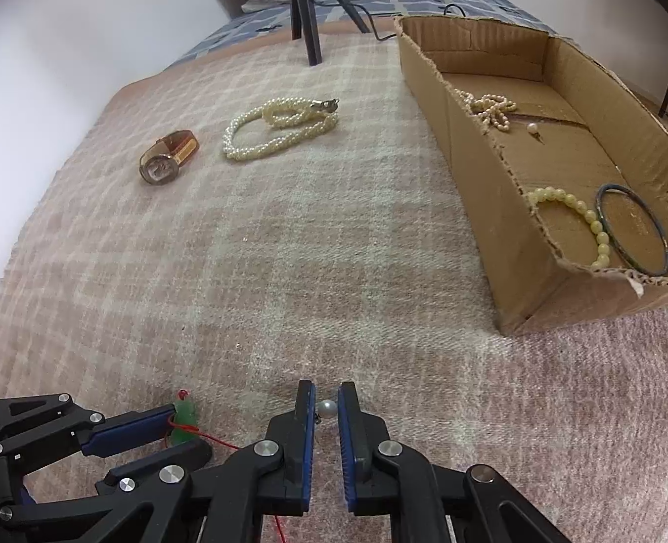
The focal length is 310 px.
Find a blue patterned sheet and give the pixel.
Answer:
(230, 34)

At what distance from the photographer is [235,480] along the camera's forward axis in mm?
58

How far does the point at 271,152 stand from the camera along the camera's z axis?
8.38 inches

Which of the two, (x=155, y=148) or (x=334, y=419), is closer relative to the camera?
(x=334, y=419)

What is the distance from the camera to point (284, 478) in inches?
2.50

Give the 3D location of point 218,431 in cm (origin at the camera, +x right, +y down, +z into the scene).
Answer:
(-5.5, 7.5, 12.3)

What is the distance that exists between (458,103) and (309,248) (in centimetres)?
10.5

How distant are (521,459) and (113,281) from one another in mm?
275

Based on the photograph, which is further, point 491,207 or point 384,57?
point 384,57

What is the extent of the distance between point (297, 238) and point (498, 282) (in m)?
0.105

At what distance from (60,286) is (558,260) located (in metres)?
0.354

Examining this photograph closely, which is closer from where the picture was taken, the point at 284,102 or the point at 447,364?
the point at 447,364

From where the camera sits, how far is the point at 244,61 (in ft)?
1.177

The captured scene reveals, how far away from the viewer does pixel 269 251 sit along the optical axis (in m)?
0.166

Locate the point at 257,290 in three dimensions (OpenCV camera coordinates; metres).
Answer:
(-0.040, 0.009, 0.156)

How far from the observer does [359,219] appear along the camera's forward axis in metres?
0.164

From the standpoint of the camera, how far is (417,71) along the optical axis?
170 millimetres

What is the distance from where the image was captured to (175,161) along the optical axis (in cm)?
22.6
